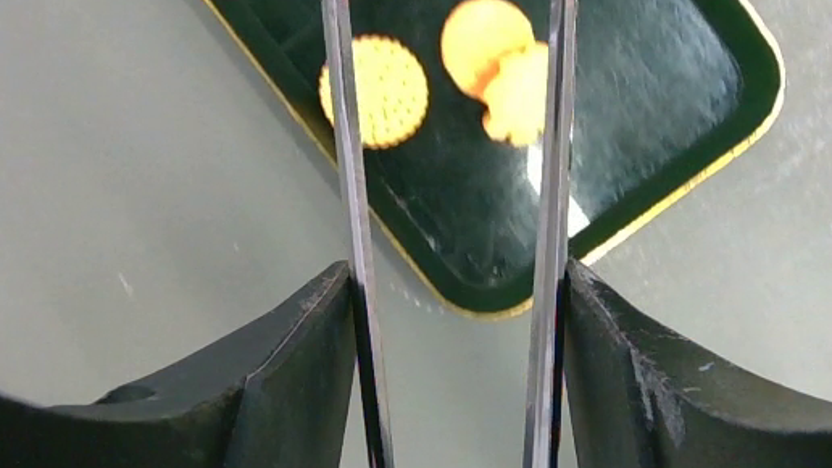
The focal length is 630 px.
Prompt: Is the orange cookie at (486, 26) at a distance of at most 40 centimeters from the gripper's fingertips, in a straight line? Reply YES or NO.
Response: YES

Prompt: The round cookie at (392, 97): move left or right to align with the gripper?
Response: Right

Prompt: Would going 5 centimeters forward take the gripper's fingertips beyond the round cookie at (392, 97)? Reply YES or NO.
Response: NO

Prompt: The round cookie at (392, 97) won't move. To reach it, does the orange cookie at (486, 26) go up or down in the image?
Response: Down

